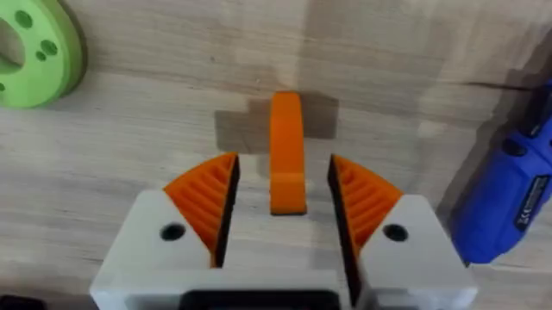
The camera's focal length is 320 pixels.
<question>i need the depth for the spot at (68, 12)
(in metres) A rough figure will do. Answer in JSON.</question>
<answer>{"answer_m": 0.21}</answer>
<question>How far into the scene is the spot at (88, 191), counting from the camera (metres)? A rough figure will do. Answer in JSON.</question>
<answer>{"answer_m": 0.29}</answer>
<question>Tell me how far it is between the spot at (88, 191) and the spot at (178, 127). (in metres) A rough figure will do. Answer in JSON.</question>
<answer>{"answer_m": 0.11}</answer>
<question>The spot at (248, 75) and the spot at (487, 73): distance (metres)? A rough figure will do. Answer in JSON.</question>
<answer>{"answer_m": 0.18}</answer>
